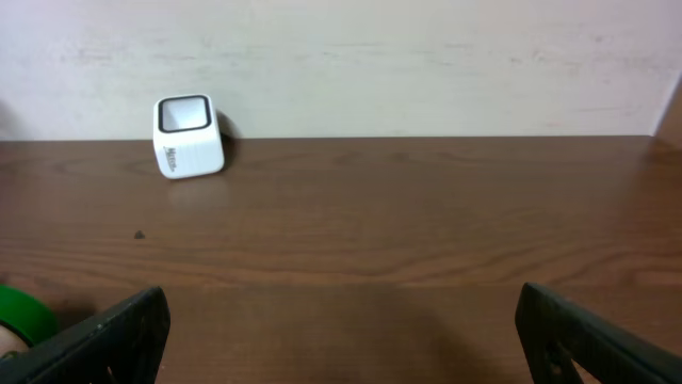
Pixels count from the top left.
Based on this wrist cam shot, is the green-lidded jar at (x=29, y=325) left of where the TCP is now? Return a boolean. True
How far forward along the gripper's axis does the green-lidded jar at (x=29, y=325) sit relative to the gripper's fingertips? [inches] 4.0 in
